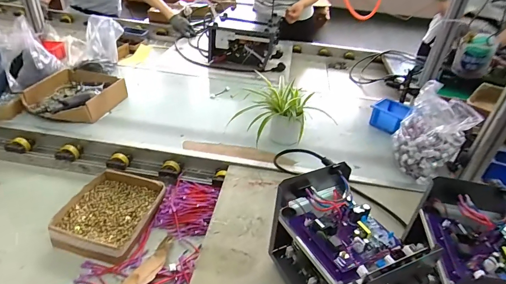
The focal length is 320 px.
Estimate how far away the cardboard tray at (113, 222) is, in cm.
77.5
